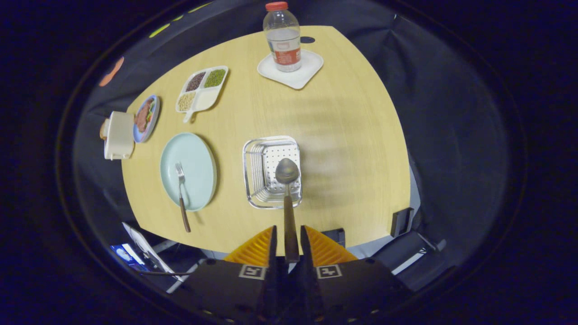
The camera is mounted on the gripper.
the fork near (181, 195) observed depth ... 28.4 centimetres.
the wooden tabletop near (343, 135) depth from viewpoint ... 26.6 centimetres.
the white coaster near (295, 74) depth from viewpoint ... 26.4 centimetres.
